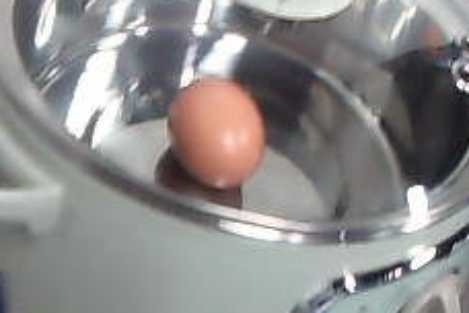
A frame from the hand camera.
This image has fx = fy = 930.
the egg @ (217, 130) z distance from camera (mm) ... 423
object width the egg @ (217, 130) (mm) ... 44
